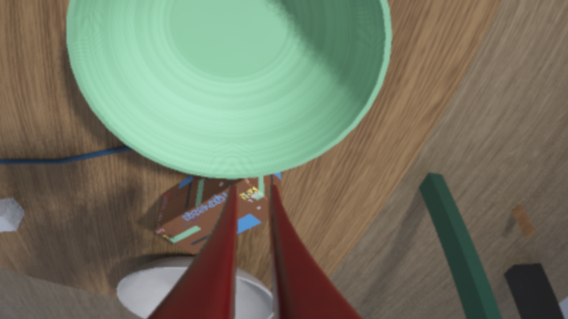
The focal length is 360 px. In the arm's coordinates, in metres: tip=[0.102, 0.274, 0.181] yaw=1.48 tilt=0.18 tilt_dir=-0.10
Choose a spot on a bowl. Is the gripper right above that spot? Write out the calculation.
Bowl: pixel (229, 31)
Where the gripper would land: (252, 54)
Gap right in the picture ≈ -0.012 m
Gap up in the picture ≈ 0.015 m
Picture right, in the arm's axes = (cos(yaw), sin(yaw)) = (cos(1.48), sin(1.48)) = (0.091, 0.996)
Picture up, in the arm's axes = (-sin(yaw), cos(yaw)) = (-0.996, 0.091)
Move = gap right × picture right + gap up × picture up = -0.012 × (0.091, 0.996) + 0.015 × (-0.996, 0.091) = (-0.016, -0.011) m
Target = tip + move = (0.102, 0.274) + (-0.016, -0.011) = (0.086, 0.263) m
Distance to move = √((-0.016)² + (-0.011)²) = 0.019 m
Lined up (within 0.02 m)? 0.019 < 0.02, so yes
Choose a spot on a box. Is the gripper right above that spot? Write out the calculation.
Box: pixel (204, 205)
Where the gripper would land: (252, 54)
Gap right in the picture ≈ -0.032 m
Gap up in the picture ≈ -0.090 m
Picture right, in the arm's axes = (cos(yaw), sin(yaw)) = (cos(1.48), sin(1.48)) = (0.091, 0.996)
Picture up, in the arm's axes = (-sin(yaw), cos(yaw)) = (-0.996, 0.091)
Move = gap right × picture right + gap up × picture up = -0.032 × (0.091, 0.996) + (-0.090) × (-0.996, 0.091) = (0.087, -0.040) m
Target = tip + move = (0.102, 0.274) + (0.087, -0.040) = (0.189, 0.234) m
Distance to move = √(0.087² + (-0.040)²) = 0.096 m
Lined up (within 0.02 m)? 0.096 ≥ 0.02, so no
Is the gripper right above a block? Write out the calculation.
Block: pixel (4, 214)
Where the gripper would land: (252, 54)
Gap right in the picture ≈ -0.232 m
Gap up in the picture ≈ -0.139 m
Picture right, in the arm's axes = (cos(yaw), sin(yaw)) = (cos(1.48), sin(1.48)) = (0.091, 0.996)
Picture up, in the arm's axes = (-sin(yaw), cos(yaw)) = (-0.996, 0.091)
Move = gap right × picture right + gap up × picture up = -0.232 × (0.091, 0.996) + (-0.139) × (-0.996, 0.091) = (0.117, -0.244) m
Target = tip + move = (0.102, 0.274) + (0.117, -0.244) = (0.219, 0.030) m
Distance to move = √(0.117² + (-0.244)²) = 0.271 m
Lined up (within 0.02 m)? 0.271 ≥ 0.02, so no
